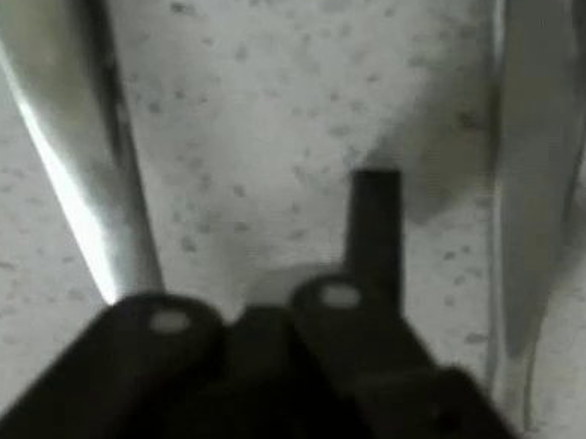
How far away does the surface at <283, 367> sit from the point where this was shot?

approximately 4.8 in

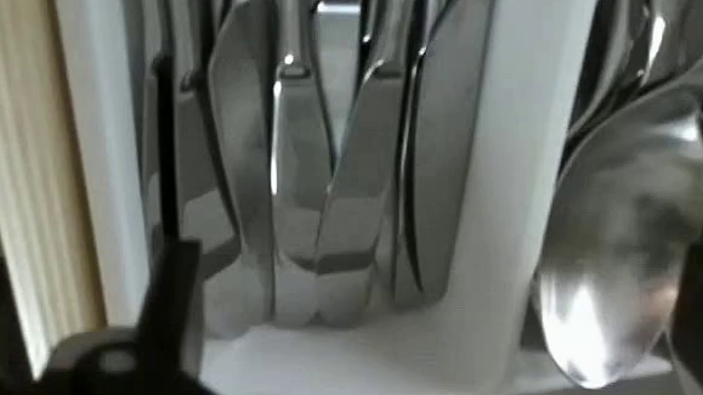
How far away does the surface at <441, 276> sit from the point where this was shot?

approximately 11.7 in

